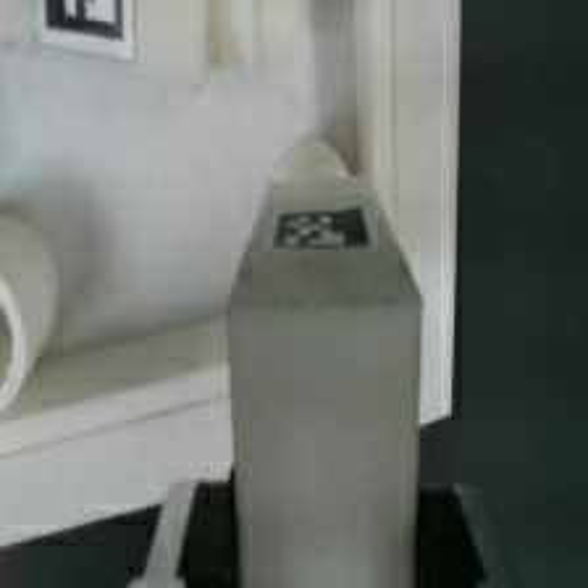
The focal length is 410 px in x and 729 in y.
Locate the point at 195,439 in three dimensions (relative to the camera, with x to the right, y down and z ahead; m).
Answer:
(-0.036, 0.030, 0.147)

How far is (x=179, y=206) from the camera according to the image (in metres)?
0.154

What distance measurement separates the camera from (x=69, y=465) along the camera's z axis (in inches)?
5.71

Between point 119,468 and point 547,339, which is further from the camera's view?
point 547,339

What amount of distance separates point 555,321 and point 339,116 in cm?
11.4

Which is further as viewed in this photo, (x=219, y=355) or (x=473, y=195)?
(x=473, y=195)

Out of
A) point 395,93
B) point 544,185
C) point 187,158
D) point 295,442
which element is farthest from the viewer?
point 544,185

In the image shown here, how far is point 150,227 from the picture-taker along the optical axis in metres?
0.154

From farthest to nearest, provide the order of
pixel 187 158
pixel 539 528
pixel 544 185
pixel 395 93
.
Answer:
pixel 539 528 → pixel 544 185 → pixel 187 158 → pixel 395 93

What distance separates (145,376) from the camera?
0.145 metres

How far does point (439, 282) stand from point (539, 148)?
6.2 centimetres

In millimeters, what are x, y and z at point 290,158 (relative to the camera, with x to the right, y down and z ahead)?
(-3, -27, 151)

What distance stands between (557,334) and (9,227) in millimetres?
223

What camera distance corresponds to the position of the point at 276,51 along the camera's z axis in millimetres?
126

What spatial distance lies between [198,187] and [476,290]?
0.118 m

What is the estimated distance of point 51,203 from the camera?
0.487 feet

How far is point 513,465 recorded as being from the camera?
201 mm

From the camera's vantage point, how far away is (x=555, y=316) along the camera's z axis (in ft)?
0.610

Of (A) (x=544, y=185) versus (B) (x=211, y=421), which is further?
(A) (x=544, y=185)

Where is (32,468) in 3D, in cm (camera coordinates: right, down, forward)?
(-9.2, 3.5, 14.4)

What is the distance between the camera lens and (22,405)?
14.3 centimetres

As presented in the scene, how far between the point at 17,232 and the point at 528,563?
247mm
